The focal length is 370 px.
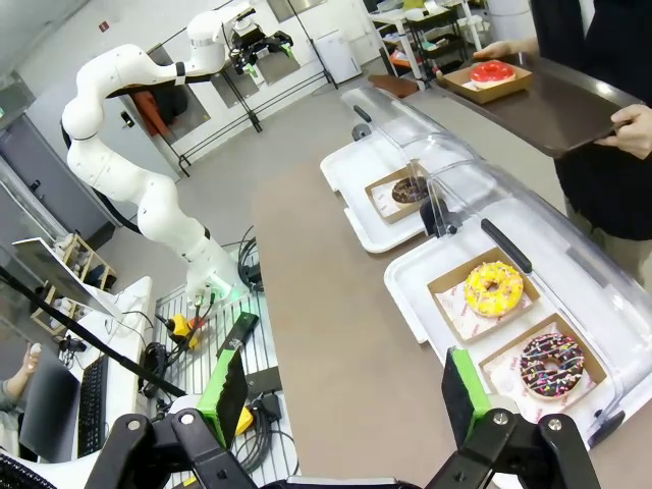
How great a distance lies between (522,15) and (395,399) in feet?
10.652

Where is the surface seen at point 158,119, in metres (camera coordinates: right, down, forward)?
(-1.888, -1.487, 3.657)

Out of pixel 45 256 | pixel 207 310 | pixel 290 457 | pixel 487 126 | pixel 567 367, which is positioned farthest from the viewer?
pixel 487 126

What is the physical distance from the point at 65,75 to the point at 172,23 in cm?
137.1

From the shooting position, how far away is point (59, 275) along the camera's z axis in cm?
88.1

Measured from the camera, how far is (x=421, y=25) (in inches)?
99.87

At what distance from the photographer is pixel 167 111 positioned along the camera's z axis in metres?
3.747

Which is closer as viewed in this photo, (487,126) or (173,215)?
(173,215)

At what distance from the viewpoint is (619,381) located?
346 mm

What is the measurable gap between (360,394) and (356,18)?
4302 millimetres

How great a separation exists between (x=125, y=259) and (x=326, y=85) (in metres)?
2.990

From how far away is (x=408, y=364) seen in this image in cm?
55.9

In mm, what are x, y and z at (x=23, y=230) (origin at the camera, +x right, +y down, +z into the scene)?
(-2851, -206, 2631)

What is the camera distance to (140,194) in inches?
34.16

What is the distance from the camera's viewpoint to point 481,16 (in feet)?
8.449

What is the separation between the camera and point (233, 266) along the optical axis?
43.65 inches

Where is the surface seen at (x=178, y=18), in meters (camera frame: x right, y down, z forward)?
(-1.600, -2.518, 3.194)

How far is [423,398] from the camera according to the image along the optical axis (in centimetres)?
50.9

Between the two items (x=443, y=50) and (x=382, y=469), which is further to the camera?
(x=443, y=50)

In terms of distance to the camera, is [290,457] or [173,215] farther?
[173,215]

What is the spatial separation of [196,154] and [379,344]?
4.200m

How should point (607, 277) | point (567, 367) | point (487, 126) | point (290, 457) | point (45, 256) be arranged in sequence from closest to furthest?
point (567, 367) < point (607, 277) < point (290, 457) < point (45, 256) < point (487, 126)

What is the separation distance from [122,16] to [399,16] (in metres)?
2.894
